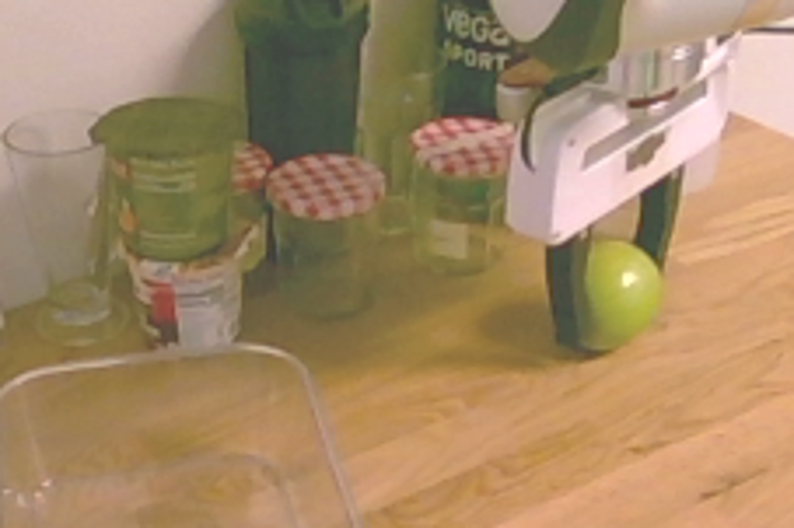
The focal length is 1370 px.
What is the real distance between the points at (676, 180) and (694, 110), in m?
0.049
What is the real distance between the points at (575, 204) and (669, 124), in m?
0.101
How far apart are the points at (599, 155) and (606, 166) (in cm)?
0.9
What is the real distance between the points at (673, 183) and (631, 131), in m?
0.087
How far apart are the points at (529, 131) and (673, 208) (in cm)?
18.6
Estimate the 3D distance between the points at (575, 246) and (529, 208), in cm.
5.5
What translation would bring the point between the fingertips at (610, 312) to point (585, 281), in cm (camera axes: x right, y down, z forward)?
-3.2, -1.4, -6.2
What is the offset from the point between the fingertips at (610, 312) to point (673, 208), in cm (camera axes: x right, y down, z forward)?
3.8, -6.8, -1.5
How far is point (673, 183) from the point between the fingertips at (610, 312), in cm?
9.3
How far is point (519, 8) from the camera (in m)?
0.668
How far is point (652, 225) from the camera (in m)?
0.917
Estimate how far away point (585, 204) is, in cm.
81.8
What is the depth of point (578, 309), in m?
0.874
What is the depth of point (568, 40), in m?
0.658
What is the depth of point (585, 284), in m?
0.867
